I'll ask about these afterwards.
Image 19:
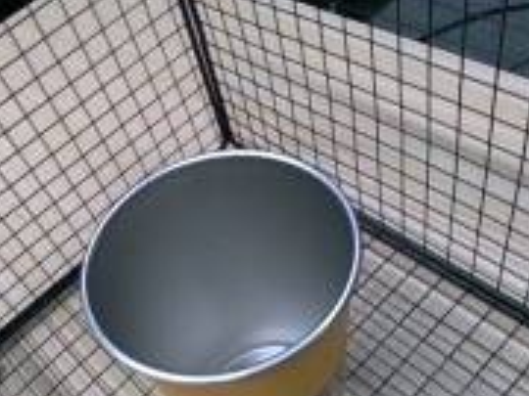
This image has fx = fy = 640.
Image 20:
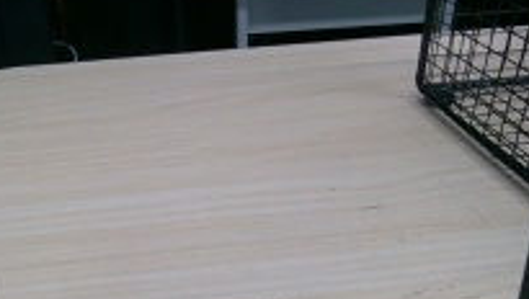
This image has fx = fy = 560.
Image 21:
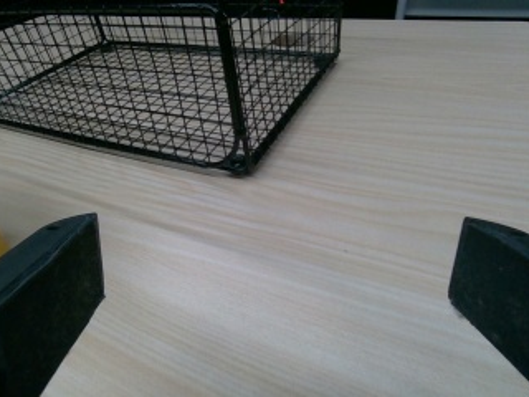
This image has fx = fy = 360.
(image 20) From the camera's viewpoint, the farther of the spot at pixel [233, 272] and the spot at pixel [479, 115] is the spot at pixel [479, 115].
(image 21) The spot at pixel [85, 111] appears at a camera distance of 13.0 in.
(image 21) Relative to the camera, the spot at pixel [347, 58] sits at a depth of 14.7 in.
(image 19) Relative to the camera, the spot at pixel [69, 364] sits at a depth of 12.2 in.
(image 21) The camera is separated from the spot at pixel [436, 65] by 13.6 in.
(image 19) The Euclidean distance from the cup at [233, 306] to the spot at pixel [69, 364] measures 4.0 in.
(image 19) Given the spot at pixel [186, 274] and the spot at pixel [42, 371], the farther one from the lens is the spot at pixel [42, 371].
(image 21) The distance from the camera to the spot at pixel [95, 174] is 10.0 in.
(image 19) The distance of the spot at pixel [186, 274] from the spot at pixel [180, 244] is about 0.6 in.
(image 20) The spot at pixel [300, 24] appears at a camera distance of 67.3 in.
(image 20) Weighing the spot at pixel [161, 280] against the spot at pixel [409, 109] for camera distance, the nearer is the spot at pixel [161, 280].
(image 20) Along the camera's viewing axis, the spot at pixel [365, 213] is 10.7 in out.
